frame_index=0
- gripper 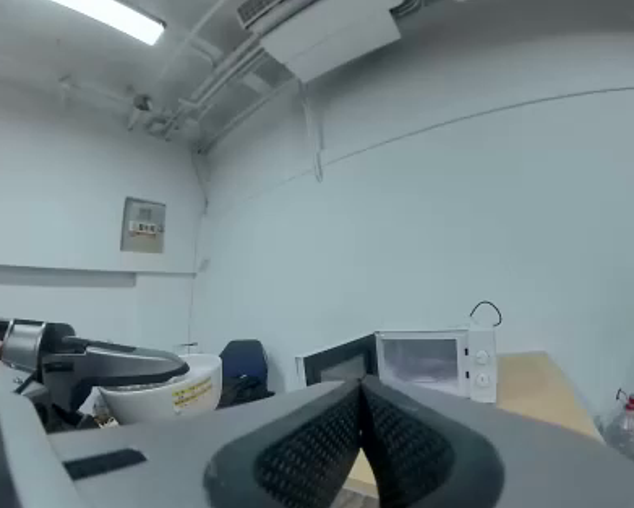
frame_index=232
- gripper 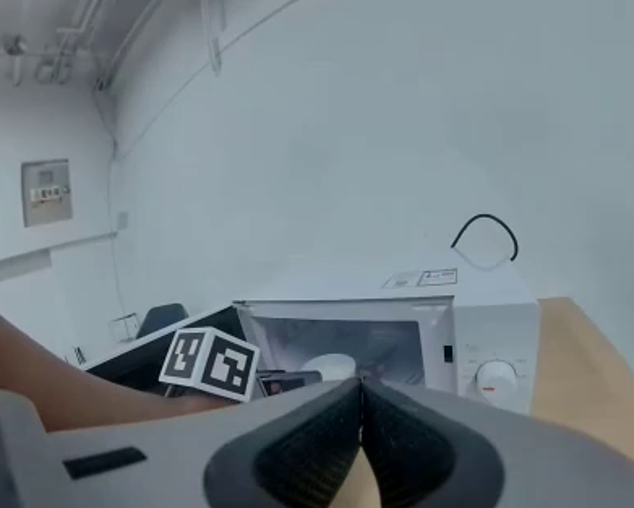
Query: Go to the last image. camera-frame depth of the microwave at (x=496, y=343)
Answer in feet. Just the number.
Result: 0.6
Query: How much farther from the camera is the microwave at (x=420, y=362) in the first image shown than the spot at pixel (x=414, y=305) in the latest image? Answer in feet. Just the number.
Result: 1.8
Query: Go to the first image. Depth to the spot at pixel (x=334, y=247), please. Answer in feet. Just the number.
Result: 5.3
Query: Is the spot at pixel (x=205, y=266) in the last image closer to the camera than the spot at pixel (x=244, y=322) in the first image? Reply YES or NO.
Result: YES.
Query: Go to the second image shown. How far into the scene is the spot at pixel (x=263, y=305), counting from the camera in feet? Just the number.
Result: 1.2
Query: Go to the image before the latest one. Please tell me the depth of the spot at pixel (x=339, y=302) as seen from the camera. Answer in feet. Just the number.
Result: 5.1
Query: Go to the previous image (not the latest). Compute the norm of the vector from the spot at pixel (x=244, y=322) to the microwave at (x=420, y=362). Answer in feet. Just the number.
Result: 5.6
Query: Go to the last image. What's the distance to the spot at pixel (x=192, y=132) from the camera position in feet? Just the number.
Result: 4.1
